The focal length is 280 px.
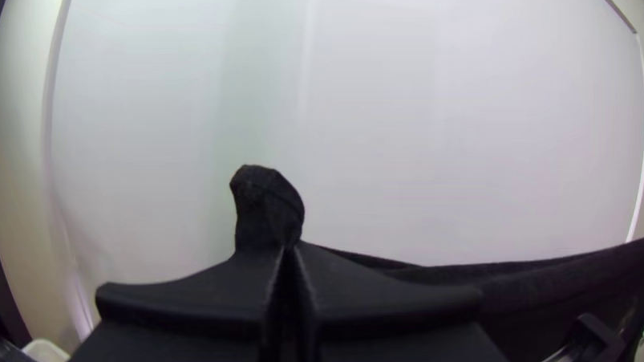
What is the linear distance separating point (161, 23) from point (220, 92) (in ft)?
0.655

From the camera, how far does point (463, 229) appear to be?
1.623 feet

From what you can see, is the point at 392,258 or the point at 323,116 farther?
the point at 392,258

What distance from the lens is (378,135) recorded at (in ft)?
1.492

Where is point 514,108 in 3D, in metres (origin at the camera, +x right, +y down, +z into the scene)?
(0.388, -0.137, 0.439)

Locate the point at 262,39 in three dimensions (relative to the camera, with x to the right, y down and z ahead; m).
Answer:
(-0.095, -0.238, 0.416)

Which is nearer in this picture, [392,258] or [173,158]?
[173,158]

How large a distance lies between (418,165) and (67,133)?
75.1 centimetres

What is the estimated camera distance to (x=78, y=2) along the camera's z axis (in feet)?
1.190

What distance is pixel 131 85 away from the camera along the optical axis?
420mm

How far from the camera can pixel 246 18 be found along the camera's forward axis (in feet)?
1.333

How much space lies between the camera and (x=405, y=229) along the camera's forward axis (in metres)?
0.494

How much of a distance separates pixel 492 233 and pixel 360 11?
499 millimetres

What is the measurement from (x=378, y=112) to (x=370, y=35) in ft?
0.437

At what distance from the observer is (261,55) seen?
42.2 centimetres

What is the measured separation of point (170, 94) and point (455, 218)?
0.583 metres

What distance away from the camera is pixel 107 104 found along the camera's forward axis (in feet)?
1.387

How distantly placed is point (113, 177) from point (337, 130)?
1.508 feet

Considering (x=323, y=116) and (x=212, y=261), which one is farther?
(x=212, y=261)

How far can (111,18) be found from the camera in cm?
38.5

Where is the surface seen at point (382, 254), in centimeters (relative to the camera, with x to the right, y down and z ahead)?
(11.6, 13.7, 50.4)
